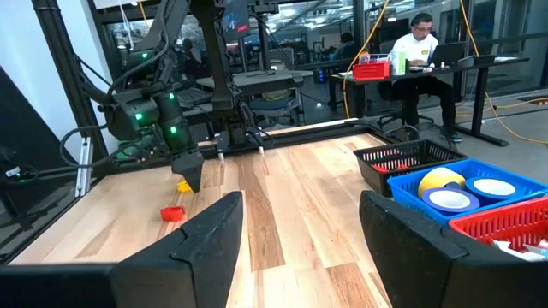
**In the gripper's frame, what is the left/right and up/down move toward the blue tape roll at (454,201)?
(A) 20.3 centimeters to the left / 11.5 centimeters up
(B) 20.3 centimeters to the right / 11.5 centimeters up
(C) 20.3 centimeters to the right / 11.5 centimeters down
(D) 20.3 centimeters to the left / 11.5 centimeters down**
C

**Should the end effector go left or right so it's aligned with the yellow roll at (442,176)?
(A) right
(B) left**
A

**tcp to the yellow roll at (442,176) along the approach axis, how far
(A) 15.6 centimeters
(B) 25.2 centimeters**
B

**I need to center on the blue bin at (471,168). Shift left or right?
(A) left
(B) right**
B

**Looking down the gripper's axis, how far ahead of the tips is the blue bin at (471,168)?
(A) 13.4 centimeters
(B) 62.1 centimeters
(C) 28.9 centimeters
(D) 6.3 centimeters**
C

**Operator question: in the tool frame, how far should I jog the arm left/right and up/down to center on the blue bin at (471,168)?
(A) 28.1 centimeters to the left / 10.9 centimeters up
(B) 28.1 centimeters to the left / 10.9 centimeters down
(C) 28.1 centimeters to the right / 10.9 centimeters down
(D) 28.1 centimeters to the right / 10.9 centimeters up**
C

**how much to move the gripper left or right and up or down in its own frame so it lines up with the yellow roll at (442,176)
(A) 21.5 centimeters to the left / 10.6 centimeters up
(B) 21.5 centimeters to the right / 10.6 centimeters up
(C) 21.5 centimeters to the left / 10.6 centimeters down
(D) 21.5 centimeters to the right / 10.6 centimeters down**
D

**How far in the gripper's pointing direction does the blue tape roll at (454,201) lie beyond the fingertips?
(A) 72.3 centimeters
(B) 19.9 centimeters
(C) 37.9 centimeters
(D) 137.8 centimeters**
B

